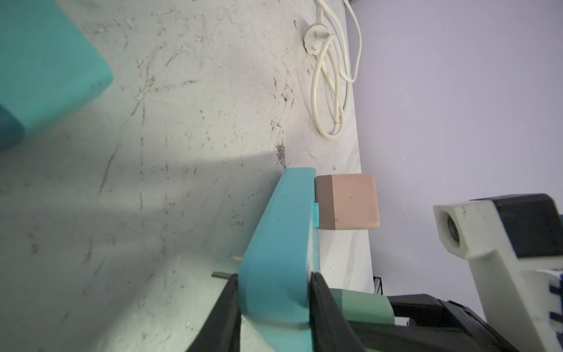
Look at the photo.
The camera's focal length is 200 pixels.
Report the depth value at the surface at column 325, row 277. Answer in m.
0.269 metres.
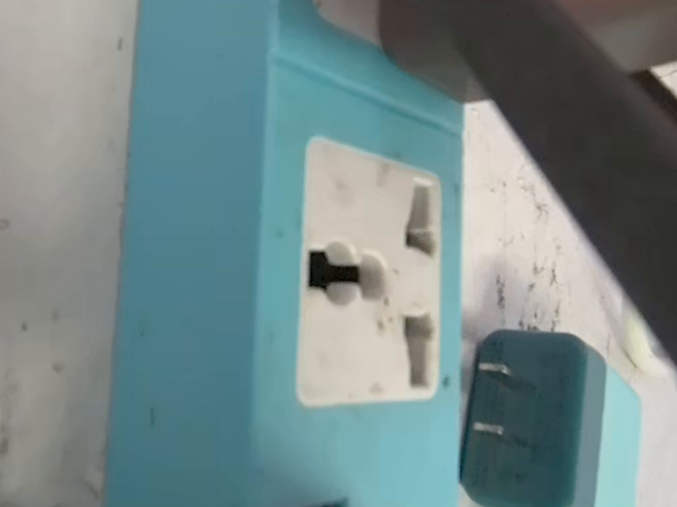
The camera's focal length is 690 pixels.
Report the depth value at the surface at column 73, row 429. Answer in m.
0.099 metres.
